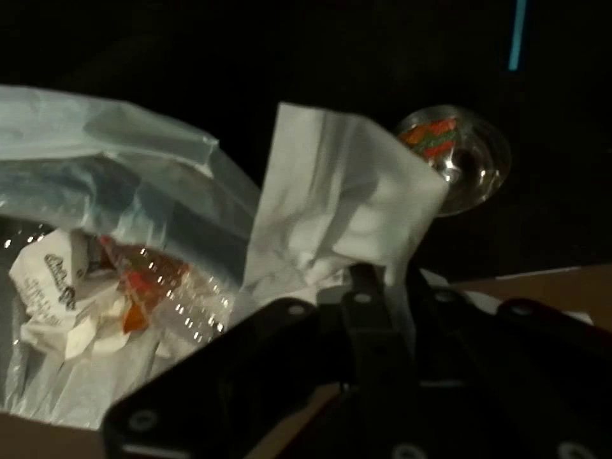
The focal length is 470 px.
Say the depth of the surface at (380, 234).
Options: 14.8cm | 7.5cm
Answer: 14.8cm
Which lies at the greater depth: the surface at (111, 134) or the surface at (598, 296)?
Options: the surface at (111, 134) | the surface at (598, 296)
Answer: the surface at (598, 296)
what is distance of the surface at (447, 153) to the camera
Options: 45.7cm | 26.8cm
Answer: 45.7cm
